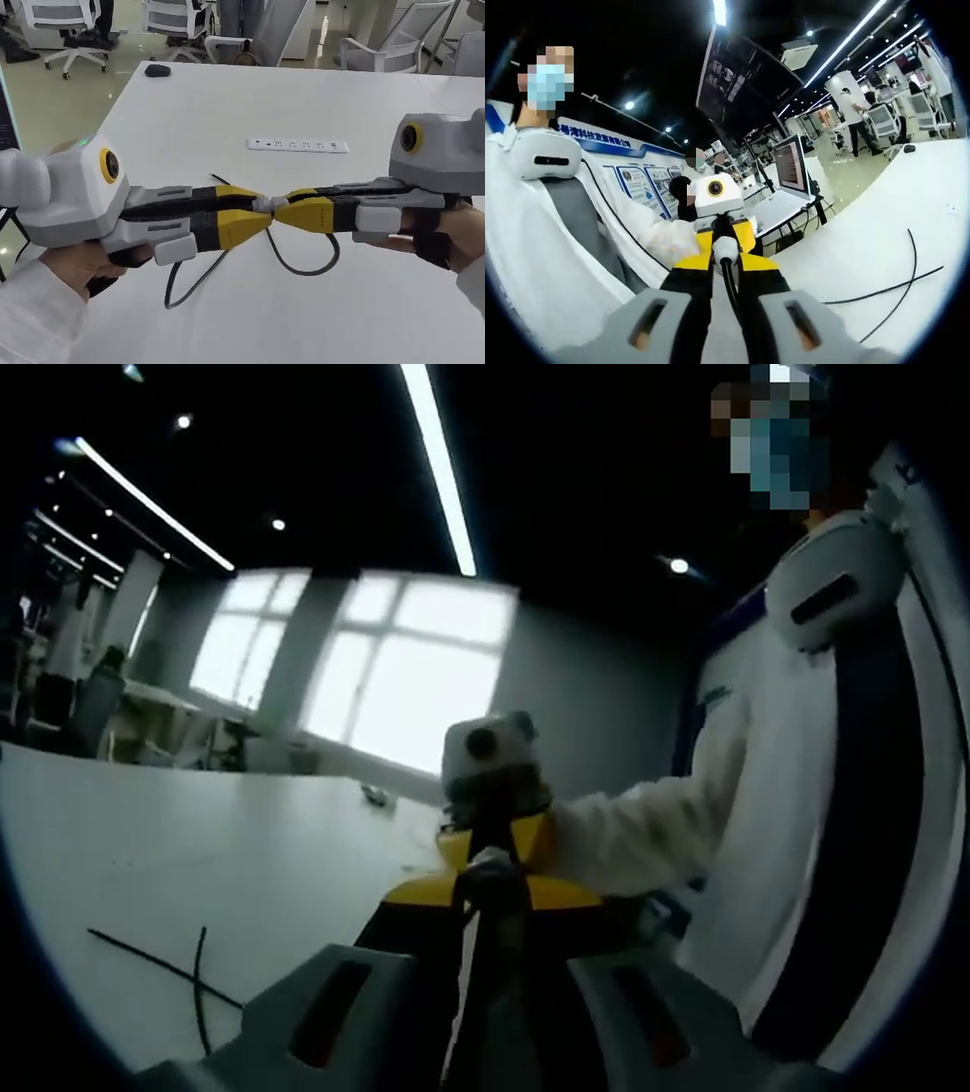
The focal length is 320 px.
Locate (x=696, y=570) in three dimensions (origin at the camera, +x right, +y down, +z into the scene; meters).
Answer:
(1.635, -1.268, 1.917)

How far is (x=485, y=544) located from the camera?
2.406m

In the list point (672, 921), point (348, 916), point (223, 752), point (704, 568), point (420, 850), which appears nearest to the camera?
point (348, 916)

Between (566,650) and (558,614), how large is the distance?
32.4 cm

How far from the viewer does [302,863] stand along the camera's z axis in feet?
2.098

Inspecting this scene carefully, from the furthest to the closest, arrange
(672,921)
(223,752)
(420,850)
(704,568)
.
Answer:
(223,752), (704,568), (672,921), (420,850)

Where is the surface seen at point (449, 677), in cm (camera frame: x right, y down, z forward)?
(-33.1, -43.6, 260.9)

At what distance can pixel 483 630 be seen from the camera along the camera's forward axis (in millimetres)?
2633

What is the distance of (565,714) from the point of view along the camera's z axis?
8.096 ft

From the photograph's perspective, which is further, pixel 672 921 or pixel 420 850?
pixel 672 921

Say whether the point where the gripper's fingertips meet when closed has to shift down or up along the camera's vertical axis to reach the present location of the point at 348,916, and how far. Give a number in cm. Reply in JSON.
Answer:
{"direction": "down", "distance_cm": 30.5}

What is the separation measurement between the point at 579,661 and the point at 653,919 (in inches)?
77.45

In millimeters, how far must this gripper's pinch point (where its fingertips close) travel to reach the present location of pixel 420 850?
1082

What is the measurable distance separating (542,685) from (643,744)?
0.954 metres

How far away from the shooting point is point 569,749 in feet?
7.979

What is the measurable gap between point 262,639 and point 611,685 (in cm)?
354.6

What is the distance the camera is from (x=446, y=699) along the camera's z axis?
259.0 cm

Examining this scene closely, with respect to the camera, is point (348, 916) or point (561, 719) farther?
point (561, 719)

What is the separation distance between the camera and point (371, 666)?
8.754 ft

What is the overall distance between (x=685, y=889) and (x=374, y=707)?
106.82 inches

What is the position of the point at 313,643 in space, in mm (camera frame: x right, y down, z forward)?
(-1702, -831, 2686)

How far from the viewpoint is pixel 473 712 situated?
8.408 feet

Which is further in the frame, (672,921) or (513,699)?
(513,699)

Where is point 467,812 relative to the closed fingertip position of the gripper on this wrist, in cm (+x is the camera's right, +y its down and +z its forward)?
(-1.9, 0.1, 11.2)

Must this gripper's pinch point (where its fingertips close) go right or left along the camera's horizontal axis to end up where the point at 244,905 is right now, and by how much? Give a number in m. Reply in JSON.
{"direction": "left", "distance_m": 0.429}

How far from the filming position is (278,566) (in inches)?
111.90

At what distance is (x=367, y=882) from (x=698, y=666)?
2.728 m
